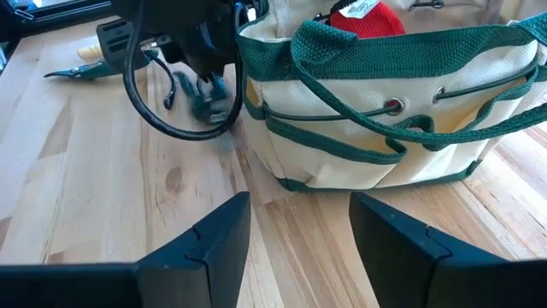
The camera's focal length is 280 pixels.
Measure the bag at pixel (393, 111) to the point at (122, 99), straight line. Answer in inches.

13.5 inches

Distance from the point at (120, 56) to the point at (325, 267) in inches?

10.0 inches

what is distance of the bag at pixel (393, 111) to the camera
Answer in inches.

5.9 inches

Can you see whether the point at (75, 69) or the point at (507, 275) is farther from the camera?

The point at (75, 69)

Tell me whether the point at (128, 144) is closer to the camera than the point at (325, 267). True or false?

False

What depth does the camera see the point at (83, 237) at in inches?

9.5 inches

Camera distance of the point at (120, 56) in inches?

9.8 inches

